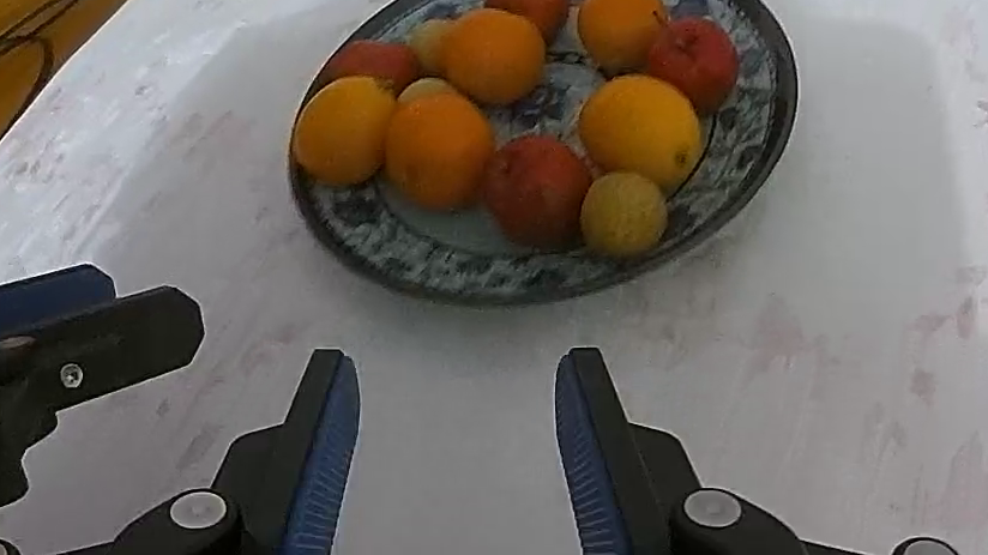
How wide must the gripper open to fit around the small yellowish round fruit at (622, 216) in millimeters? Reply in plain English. roughly 23 mm
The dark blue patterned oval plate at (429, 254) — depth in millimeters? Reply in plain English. About 225 mm from the camera.
